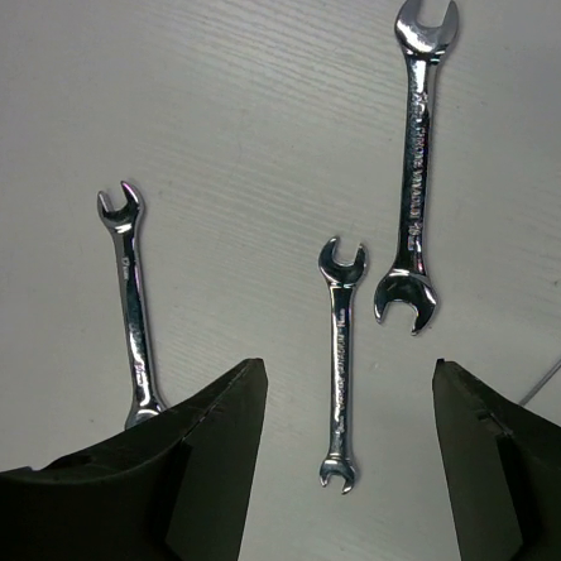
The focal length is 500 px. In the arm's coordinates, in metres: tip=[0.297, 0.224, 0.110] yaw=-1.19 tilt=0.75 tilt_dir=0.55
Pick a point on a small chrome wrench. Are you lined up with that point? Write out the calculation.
Small chrome wrench: pixel (341, 277)
Where the gripper would land, going straight down: (381, 318)
Gap right in the image ≈ -0.020 m
Gap up in the image ≈ 0.020 m
Image right, in the arm's axes = (cos(yaw), sin(yaw)) = (cos(-1.19), sin(-1.19)) = (0.372, -0.928)
Image up, in the arm's axes = (-sin(yaw), cos(yaw)) = (0.928, 0.372)
Move = gap right × image right + gap up × image up = -0.020 × (0.372, -0.928) + 0.020 × (0.928, 0.372) = (0.011, 0.026) m
Target = tip + move = (0.297, 0.224) + (0.011, 0.026) = (0.308, 0.250) m
Distance to move = √(0.011² + 0.026²) = 0.028 m
Lined up (within 0.02 m)? 0.028 ≥ 0.02, so no
